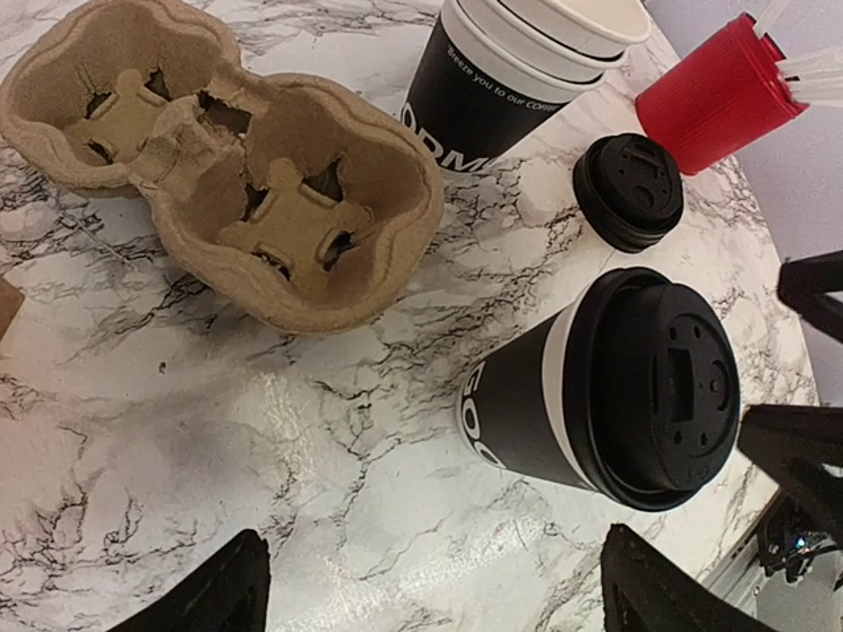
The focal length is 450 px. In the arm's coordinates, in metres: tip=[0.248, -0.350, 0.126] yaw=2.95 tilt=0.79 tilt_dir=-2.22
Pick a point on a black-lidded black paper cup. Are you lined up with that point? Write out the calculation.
Black-lidded black paper cup: at (520, 408)
Where the gripper would land if it went straight down: (334, 497)
Error right in the picture ≈ 0.052 m
Error up in the picture ≈ 0.038 m
Picture right, in the arm's axes = (cos(yaw), sin(yaw)) = (cos(2.95), sin(2.95)) = (-0.982, 0.190)
Picture up, in the arm's axes = (-sin(yaw), cos(yaw)) = (-0.190, -0.982)
Move = error right · picture right + error up · picture up = 0.052 · (-0.982, 0.190) + 0.038 · (-0.190, -0.982) = (-0.058, -0.027) m
Goal = tip + move = (0.248, -0.350) + (-0.058, -0.027) = (0.190, -0.377) m
Distance to move = √((-0.058)² + (-0.027)²) = 0.064 m
Lined up (within 0.02 m)? 0.064 ≥ 0.02, so no
